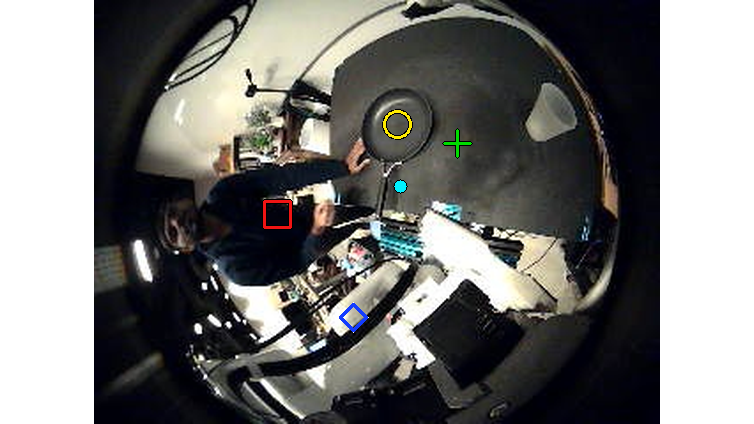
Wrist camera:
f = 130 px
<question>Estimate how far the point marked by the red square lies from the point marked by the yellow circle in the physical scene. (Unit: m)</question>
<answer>0.572 m</answer>
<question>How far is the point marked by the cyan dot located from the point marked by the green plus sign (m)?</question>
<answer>0.229 m</answer>
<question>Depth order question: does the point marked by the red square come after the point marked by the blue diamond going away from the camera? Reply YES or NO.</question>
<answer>YES</answer>
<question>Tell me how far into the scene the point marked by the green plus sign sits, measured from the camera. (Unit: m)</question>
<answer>0.318 m</answer>
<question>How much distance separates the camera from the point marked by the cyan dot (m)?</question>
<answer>0.464 m</answer>
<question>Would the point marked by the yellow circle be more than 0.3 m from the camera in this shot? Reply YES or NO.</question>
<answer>YES</answer>
